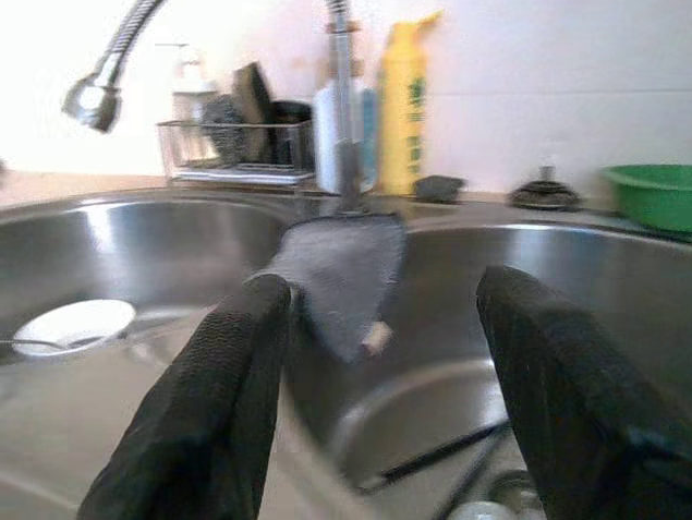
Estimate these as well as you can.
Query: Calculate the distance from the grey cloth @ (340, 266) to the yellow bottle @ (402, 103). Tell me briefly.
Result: Just about 222 millimeters.
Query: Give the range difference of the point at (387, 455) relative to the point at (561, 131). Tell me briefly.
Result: Something like -94 millimeters.
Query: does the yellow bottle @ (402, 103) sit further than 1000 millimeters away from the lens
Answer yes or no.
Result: no
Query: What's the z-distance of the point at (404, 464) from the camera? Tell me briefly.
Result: Looks like 375 millimeters.
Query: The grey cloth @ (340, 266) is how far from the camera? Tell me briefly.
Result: Estimated at 366 millimeters.
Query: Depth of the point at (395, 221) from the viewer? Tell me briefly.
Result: The camera is 414 millimeters from the point at (395, 221).
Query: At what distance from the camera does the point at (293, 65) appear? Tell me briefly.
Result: About 548 millimeters from the camera.
